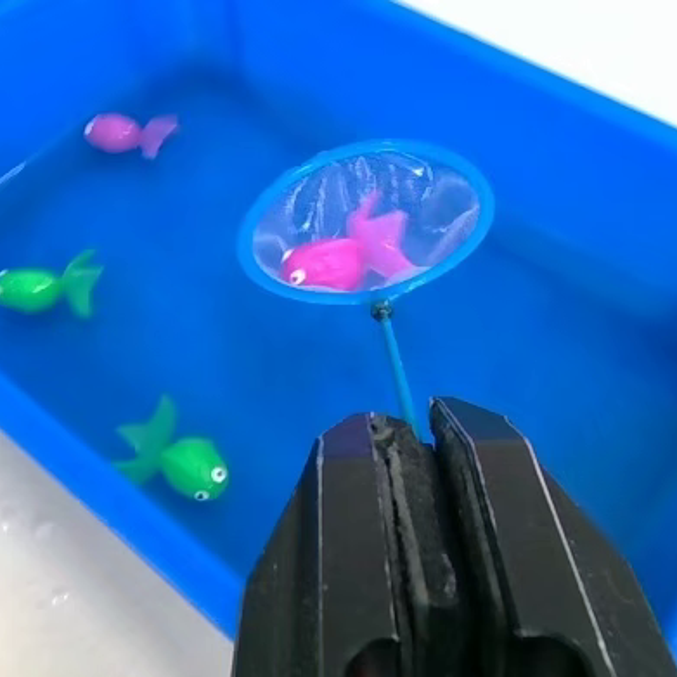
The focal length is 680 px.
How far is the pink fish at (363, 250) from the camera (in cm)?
20.9
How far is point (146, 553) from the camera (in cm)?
15.4
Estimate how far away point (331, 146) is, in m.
0.291
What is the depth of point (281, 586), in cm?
6.3
